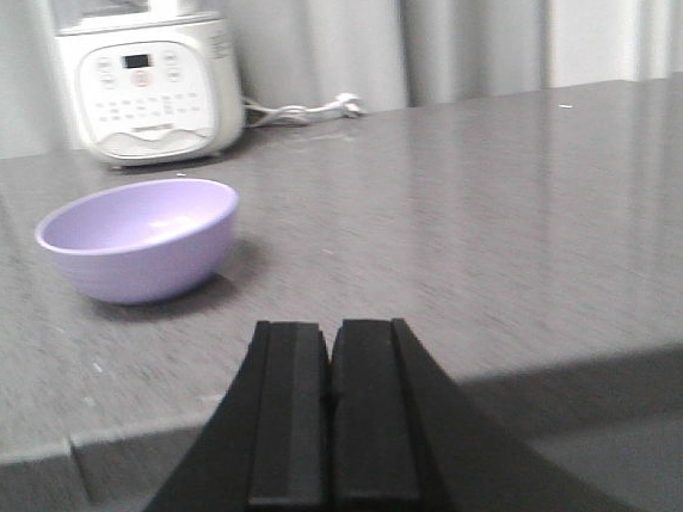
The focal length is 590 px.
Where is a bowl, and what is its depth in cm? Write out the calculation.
Position in the image: (127, 258)
Endpoints: (54, 263), (232, 222)
Apparent size = sqrt((232 - 54)^2 + (263 - 222)^2) = 183 px
Actual size: about 11.3 cm
Distance from the camera = focal length * actual size / apparent size = 590 * 11.3 / 183 = 36.4 cm
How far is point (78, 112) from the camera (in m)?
0.69
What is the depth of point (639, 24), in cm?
90.3
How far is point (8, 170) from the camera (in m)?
0.81
